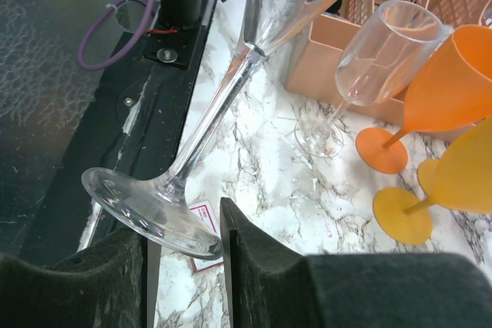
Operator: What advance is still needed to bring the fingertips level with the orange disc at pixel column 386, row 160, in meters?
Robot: Projected onto the approach axis, the distance from the fingertips to the orange disc at pixel column 386, row 160 comes to 0.182 meters.
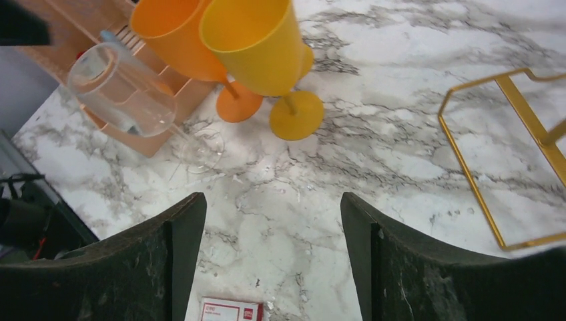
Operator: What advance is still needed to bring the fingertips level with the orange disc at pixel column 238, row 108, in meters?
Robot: Projected onto the approach axis, the distance from the fingertips to the orange disc at pixel column 238, row 108 comes to 0.245 meters.
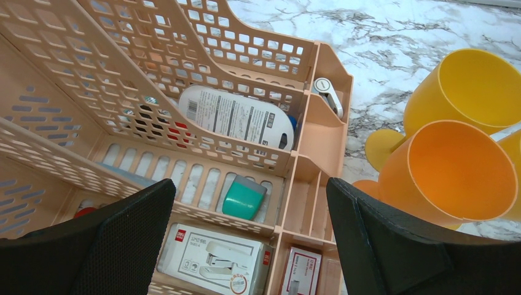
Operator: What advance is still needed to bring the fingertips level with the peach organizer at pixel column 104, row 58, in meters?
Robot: Projected onto the approach axis, the distance from the fingertips to the peach organizer at pixel column 104, row 58 comes to 0.104 meters.
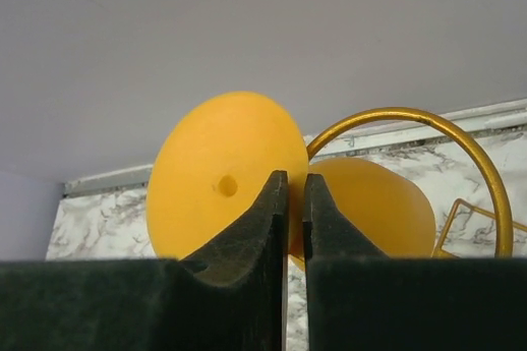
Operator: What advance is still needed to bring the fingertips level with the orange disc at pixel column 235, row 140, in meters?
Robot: Projected onto the approach axis, the distance from the fingertips to the orange disc at pixel column 235, row 140 comes to 0.023 meters.
